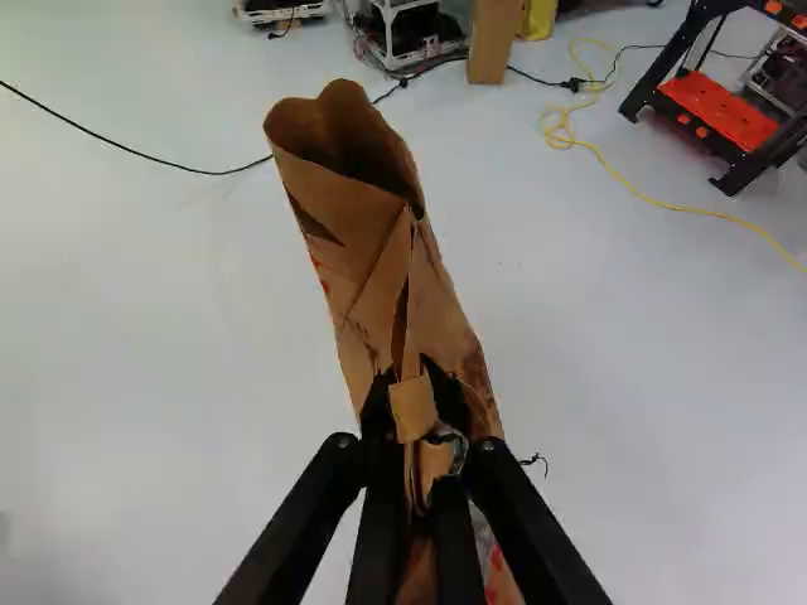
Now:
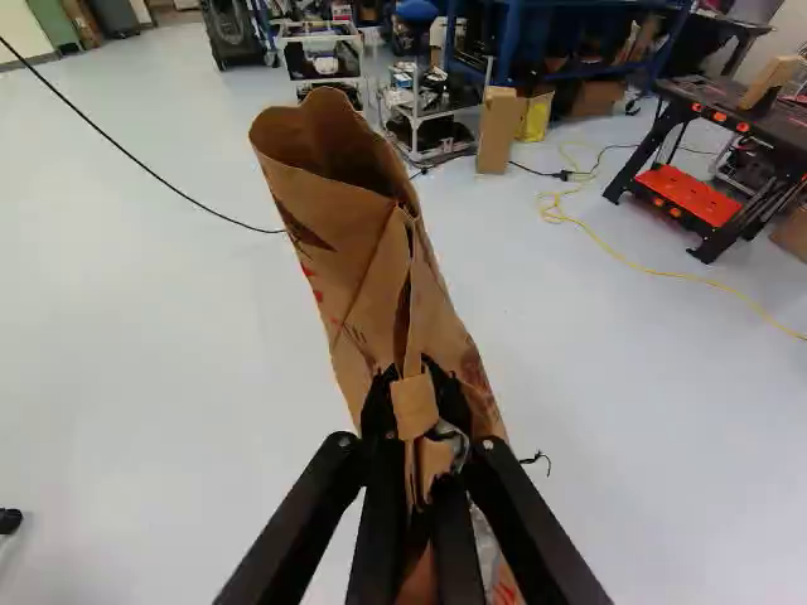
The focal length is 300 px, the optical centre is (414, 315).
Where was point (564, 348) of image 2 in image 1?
[566, 304]
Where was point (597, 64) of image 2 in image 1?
out of view
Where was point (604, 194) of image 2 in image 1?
[620, 110]
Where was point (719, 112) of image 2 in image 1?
[773, 2]
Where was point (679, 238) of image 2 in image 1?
[703, 165]
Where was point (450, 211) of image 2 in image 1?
[437, 136]
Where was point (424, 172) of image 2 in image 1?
[403, 84]
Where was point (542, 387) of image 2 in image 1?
[541, 350]
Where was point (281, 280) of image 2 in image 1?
[238, 235]
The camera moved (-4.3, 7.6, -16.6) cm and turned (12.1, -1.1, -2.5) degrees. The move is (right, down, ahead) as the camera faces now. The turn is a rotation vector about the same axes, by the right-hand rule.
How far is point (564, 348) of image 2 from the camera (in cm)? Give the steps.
In image 1: (566, 304)
Lens distortion: small
Corrected for the turn = (566, 304) rotated by (-12.1, 1.1, 2.5) degrees = (575, 375)
Disparity in y = 375 - 348 = 27 px
Pixels from centre = 375 - 315 = 60 px
Depth = (focal length · move down - pixels from centre · move ahead) / disparity = (300 · 7.6 - 60 · (-16.6)) / 27 = (2280 - (-996)) / 27 = 3276 / 27 = 121.3 cm
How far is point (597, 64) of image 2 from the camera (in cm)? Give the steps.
In image 1: out of view, so can't triangulate
Estimated depth ≈ 230.9 cm
